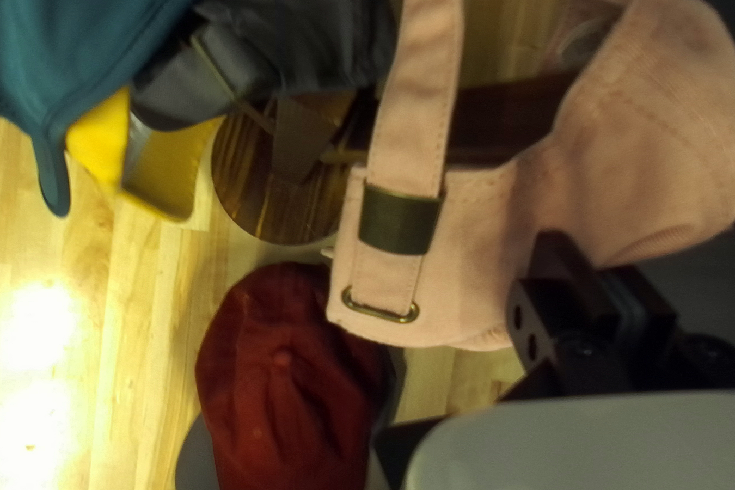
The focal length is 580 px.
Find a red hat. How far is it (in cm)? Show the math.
Position in the image: (289, 374)
Edge pixels: (206, 425), (382, 388)
Size in the image = √((382 − 206)² + (425 − 388)²) = 180 px
Real size ≈ 15.9 cm
Depth = focal length × real size / size in the image = 580 × 15.9 / 180 = 51.2 cm
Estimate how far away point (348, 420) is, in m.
0.493
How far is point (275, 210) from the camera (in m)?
0.569
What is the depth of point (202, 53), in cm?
18.4
